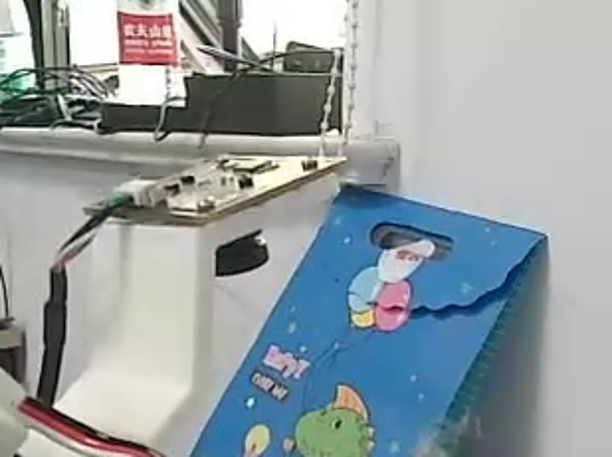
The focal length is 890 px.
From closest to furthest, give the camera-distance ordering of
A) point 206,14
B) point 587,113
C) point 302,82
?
point 587,113, point 302,82, point 206,14

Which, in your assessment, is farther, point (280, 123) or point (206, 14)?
point (206, 14)

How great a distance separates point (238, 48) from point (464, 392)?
0.51m

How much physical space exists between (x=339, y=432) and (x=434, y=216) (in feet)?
0.49

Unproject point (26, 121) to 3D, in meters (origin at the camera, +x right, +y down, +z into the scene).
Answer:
(-0.310, -0.117, 1.071)

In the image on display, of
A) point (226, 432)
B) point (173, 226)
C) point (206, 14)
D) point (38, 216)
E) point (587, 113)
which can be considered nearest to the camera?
point (173, 226)

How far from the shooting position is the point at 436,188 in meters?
0.59

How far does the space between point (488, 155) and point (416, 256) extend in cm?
7.7

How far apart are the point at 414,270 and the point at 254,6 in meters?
0.45

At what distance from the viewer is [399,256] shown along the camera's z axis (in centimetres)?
57.4

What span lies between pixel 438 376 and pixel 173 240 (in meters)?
0.37

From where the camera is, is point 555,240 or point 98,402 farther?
point 555,240

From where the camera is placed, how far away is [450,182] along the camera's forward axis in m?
0.58

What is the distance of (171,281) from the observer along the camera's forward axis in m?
0.16

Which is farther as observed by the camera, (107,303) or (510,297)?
(510,297)

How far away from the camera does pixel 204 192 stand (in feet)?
0.58

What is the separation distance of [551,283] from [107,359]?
0.40 metres

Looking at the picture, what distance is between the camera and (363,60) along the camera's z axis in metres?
0.63

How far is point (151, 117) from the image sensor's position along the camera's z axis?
2.730 feet

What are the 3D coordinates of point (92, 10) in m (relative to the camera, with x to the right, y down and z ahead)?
(-0.296, -0.303, 1.345)

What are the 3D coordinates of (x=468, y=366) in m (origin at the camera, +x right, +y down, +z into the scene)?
(0.093, 0.079, 0.502)

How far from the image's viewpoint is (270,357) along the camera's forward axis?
0.61 meters

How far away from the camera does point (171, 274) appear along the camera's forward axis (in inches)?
6.45
